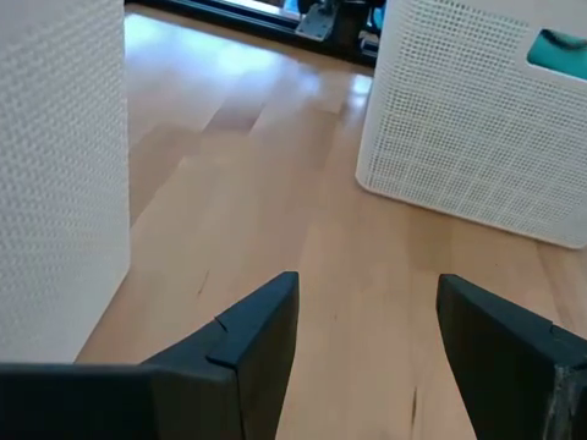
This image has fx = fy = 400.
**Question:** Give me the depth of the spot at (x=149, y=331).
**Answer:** Around 27.0 centimeters.

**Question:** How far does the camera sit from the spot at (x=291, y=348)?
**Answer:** Around 9.6 centimeters.

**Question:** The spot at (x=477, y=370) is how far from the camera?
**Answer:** Around 7.7 centimeters.

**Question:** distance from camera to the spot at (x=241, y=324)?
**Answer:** Around 7.5 centimeters.

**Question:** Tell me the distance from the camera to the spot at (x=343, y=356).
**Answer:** Around 27.9 centimeters.

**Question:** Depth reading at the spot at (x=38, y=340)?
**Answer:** Around 18.9 centimeters.

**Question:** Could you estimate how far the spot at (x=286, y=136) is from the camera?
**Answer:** Around 47.2 centimeters.

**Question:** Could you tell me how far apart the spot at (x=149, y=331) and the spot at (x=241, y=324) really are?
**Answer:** Around 22.1 centimeters.

